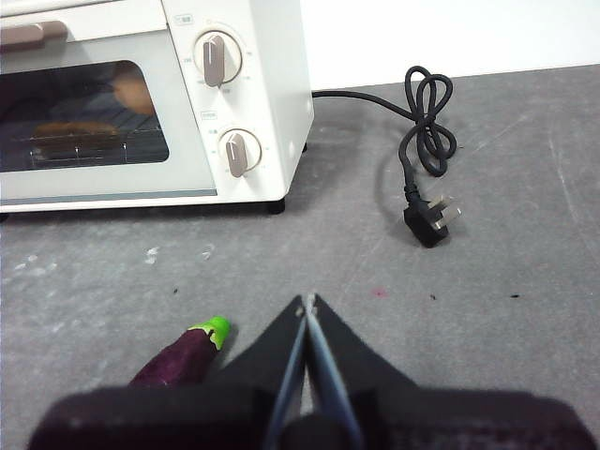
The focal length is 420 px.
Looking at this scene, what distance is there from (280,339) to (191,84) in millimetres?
276

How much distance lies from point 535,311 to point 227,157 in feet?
0.84

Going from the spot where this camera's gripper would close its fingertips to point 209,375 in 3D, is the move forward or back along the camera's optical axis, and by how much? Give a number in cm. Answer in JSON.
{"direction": "forward", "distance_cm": 12.6}

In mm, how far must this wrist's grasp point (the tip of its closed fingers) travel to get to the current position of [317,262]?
206

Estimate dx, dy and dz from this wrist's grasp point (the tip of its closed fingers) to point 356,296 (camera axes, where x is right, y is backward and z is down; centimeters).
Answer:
(3.5, -16.8, 2.6)

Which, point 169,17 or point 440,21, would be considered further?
point 440,21

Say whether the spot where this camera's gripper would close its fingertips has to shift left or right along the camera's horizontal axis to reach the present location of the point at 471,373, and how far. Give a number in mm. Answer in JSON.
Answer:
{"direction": "right", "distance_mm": 92}

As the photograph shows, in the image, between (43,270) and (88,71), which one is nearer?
(88,71)

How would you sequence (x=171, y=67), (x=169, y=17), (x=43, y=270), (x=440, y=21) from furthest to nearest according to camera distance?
(x=440, y=21)
(x=43, y=270)
(x=171, y=67)
(x=169, y=17)

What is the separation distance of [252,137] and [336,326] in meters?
0.26

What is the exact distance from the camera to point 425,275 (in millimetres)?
312

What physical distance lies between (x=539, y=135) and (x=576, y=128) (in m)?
0.04

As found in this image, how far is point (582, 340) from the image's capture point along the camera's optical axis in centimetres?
24.9

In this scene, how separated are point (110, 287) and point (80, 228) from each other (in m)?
0.12

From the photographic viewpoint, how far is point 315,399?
109mm

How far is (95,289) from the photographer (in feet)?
1.14

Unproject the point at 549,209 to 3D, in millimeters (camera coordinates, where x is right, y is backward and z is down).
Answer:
(205, -360, -12)

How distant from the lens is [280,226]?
0.39 m

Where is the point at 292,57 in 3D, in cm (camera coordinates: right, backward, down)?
(-1.4, -41.1, -16.1)

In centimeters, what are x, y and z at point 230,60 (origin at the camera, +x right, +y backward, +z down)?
(-5.7, -31.2, -12.0)

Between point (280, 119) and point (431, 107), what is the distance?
211 millimetres

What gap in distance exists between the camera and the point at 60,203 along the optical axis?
1.356ft

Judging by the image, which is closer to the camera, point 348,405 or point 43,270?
point 348,405

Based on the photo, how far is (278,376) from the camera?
0.271ft

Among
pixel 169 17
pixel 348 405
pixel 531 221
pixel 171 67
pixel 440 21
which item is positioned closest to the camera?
pixel 348 405

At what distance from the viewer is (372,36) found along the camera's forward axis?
0.66 metres

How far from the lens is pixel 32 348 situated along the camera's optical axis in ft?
0.98
